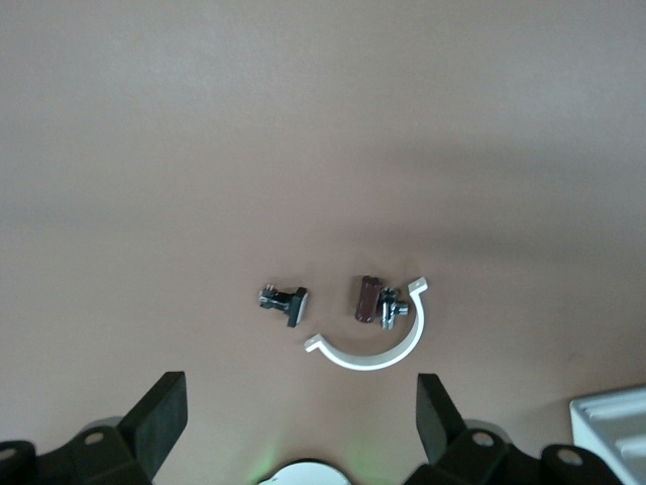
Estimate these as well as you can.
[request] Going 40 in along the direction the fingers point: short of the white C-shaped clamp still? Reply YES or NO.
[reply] NO.
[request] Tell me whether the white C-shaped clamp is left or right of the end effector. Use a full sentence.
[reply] The white C-shaped clamp lies to the gripper's right.
